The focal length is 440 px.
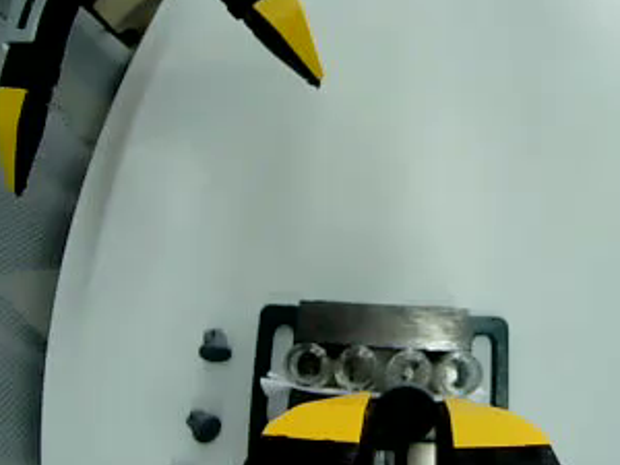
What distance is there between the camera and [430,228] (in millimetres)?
253

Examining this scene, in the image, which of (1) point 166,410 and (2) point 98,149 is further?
(2) point 98,149

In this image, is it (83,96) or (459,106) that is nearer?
(459,106)

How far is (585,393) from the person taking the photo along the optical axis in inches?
8.05

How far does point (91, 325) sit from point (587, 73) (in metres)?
0.403

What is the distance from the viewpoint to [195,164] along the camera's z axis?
29.0cm

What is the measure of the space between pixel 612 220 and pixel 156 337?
0.297 meters

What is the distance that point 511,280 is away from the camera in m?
0.234

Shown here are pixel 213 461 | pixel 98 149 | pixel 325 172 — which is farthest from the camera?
pixel 98 149

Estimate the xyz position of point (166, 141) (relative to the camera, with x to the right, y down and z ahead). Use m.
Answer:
(-0.105, -0.062, 0.301)

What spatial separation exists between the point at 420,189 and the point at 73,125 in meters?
0.276

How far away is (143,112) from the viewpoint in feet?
1.029

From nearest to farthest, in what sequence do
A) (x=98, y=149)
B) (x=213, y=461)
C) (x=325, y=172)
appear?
(x=213, y=461)
(x=325, y=172)
(x=98, y=149)

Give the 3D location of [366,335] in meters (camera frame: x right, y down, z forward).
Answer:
(0.025, 0.047, 0.194)

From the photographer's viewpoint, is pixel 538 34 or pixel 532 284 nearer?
pixel 532 284

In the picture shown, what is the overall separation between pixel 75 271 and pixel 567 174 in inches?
13.38

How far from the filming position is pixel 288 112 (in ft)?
0.965

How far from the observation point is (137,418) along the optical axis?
23.9cm

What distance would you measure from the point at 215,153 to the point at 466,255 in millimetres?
174

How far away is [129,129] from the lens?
0.311 metres

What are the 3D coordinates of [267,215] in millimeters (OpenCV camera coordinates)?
(-26, -10, 270)

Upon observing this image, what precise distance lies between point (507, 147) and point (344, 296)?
0.469 ft

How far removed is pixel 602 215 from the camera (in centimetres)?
23.7
